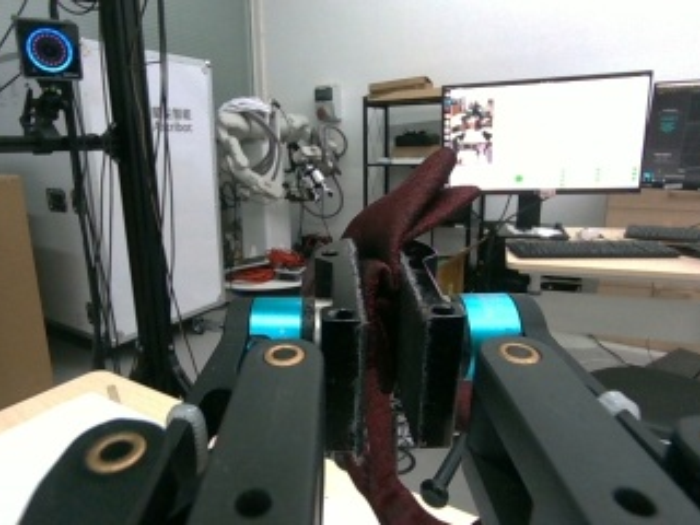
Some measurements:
Question: Estimate, in the real 3D scene, the distance from pixel <250, 141> to pixel <668, 189>. Give it in metres.
Answer: 2.24 m

Question: distance from camera to pixel <307, 162> in metres?
Answer: 3.14 m

Question: closer one? pixel <567, 121> / pixel <57, 254>
Answer: pixel <567, 121>

Question: In terms of depth, which comes first from the camera: pixel <230, 42> or pixel <674, 302>?
Answer: pixel <674, 302>

Question: Estimate depth: pixel <668, 189>. Give it in metres.
Answer: 1.52 m

Question: What's the camera's distance to pixel <250, 141> in metres?
Answer: 2.97 m

